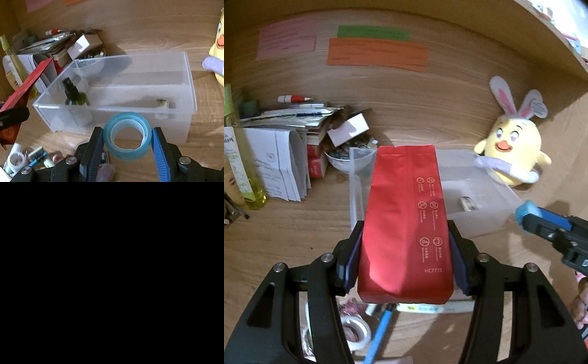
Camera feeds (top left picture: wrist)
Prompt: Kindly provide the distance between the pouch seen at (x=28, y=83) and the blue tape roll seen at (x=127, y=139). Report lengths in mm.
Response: 168 millimetres

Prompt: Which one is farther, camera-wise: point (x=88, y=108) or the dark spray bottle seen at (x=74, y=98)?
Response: the dark spray bottle seen at (x=74, y=98)

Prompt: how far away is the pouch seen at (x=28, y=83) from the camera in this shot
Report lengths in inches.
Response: 6.8 inches

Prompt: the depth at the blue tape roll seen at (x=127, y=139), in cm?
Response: 23.3 centimetres

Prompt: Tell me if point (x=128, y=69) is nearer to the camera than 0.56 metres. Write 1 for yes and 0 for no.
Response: 1

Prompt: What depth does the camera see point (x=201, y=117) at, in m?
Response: 0.223 metres

